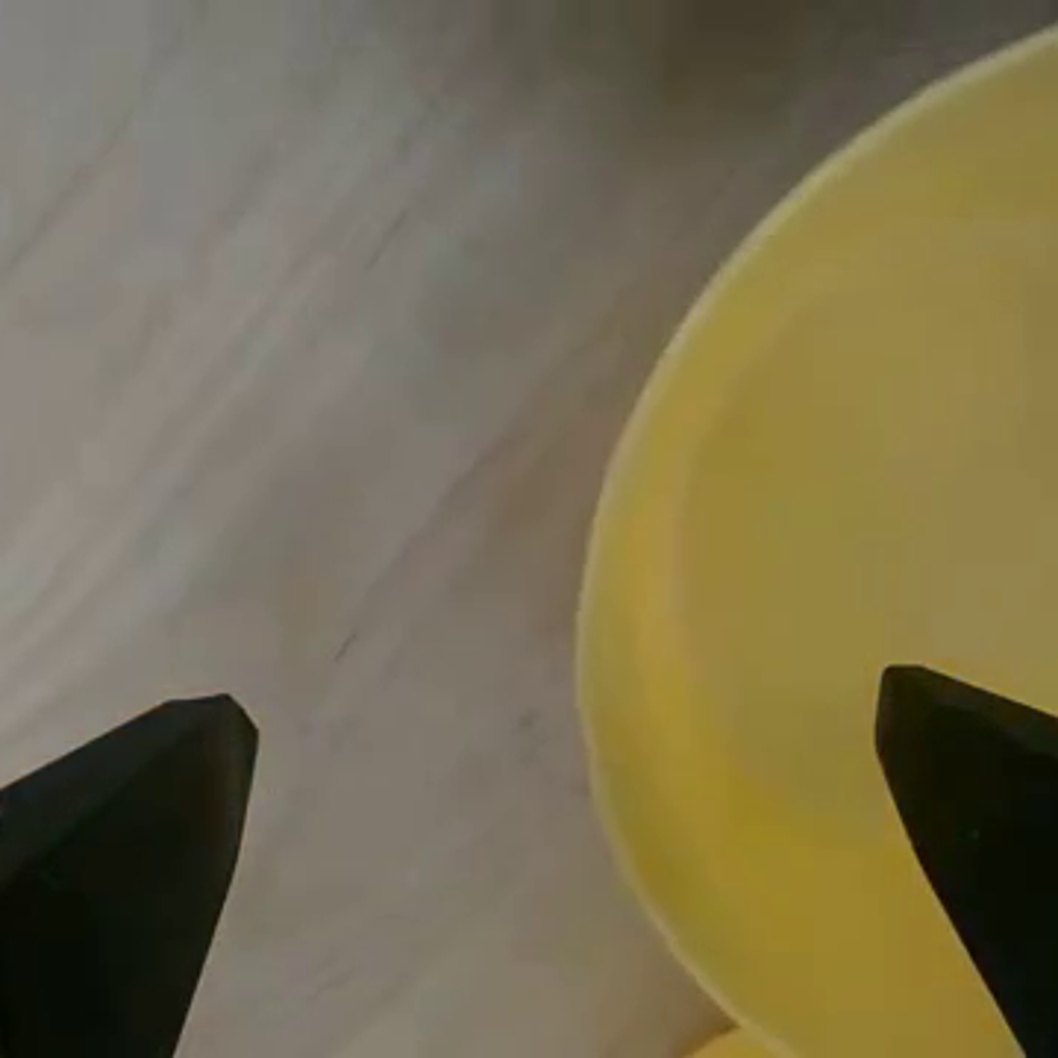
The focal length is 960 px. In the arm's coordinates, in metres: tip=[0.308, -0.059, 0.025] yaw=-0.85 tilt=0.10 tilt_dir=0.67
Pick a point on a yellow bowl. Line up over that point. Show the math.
Yellow bowl: pixel (1006, 459)
Spot straight below the gripper: (535, 604)
Offset right in the image ≈ 0.066 m
Offset up in the image ≈ 0.022 m
Image right, in the arm's axes = (cos(yaw), sin(yaw)) = (cos(-0.85), sin(-0.85)) = (0.660, -0.751)
Image up, in the arm's axes = (-sin(yaw), cos(yaw)) = (0.751, 0.660)
Move = offset right × image right + offset up × image up = 0.066 × (0.660, -0.751) + 0.022 × (0.751, 0.660) = (0.060, -0.035) m
New position = tip + move = (0.308, -0.059) + (0.060, -0.035) = (0.368, -0.094) m
Length of the move = √(0.060² + (-0.035)²) = 0.069 m
Lined up before moving (within 0.02 m)? 0.069 ≥ 0.02, so no
